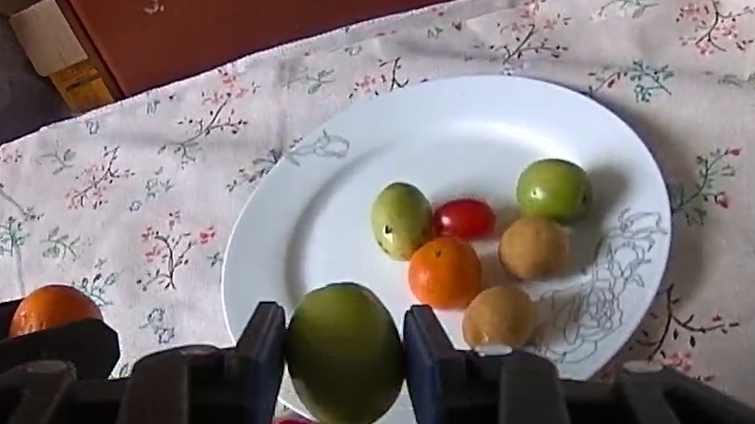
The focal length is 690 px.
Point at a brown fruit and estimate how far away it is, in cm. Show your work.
Location: (532, 247)
Endpoints: (498, 249), (569, 249)
Size in the image = 569 - 498 = 71 px
True size ≈ 2.9 cm
Depth = focal length · true size / size in the image = 690 · 2.9 / 71 = 28.2 cm
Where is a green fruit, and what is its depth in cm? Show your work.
Location: (346, 355)
Endpoints: (316, 289), (373, 420)
Size in the image = √((373 - 316)² + (420 - 289)²) = 143 px
True size ≈ 3.0 cm
Depth = focal length · true size / size in the image = 690 · 3.0 / 143 = 14.5 cm
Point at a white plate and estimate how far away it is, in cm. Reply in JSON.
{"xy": [454, 139], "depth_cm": 35.5}
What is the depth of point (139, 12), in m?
0.456
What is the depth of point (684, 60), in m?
0.348
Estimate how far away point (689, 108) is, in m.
0.314
